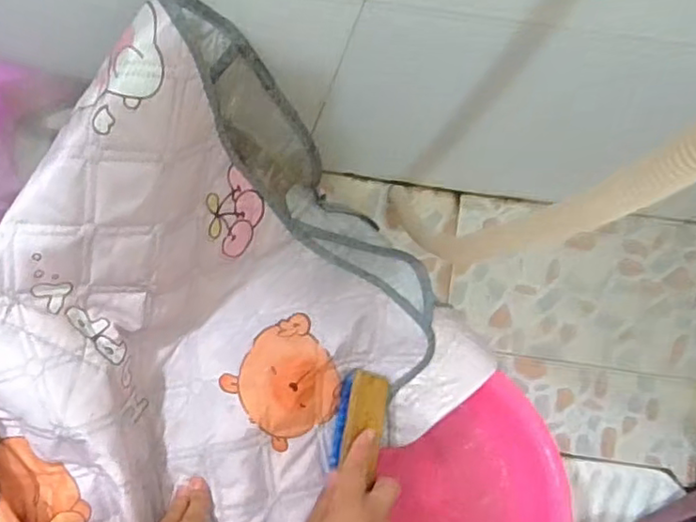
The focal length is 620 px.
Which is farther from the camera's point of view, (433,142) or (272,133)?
(433,142)

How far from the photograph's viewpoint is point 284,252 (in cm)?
61.4

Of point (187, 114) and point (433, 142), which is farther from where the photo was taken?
point (433, 142)

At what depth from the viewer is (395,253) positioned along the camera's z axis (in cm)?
62.8

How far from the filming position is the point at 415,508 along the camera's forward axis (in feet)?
2.206

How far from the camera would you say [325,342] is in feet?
1.894

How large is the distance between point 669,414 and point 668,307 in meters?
0.122

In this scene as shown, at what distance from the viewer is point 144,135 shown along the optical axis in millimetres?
441

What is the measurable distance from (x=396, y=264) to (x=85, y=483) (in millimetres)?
350

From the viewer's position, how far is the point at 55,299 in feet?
1.536

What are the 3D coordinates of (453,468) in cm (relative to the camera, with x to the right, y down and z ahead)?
(10.3, 21.6, 66.2)

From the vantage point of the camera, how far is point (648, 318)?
809mm

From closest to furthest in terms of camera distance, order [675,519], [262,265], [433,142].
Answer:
[262,265] < [433,142] < [675,519]

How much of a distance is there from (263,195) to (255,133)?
0.060m

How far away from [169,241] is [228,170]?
3.42 inches

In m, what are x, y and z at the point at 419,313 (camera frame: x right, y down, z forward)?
(0.059, 0.051, 0.602)

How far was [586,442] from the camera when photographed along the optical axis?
2.509 ft

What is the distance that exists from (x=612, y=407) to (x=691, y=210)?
23.9 centimetres

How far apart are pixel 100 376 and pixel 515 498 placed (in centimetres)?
41.5

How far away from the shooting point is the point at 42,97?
0.527 meters

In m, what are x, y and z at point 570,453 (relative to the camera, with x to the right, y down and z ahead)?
(0.242, 0.223, 0.760)

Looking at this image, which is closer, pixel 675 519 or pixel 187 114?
pixel 187 114

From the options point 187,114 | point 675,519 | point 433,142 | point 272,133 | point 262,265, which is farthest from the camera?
point 675,519
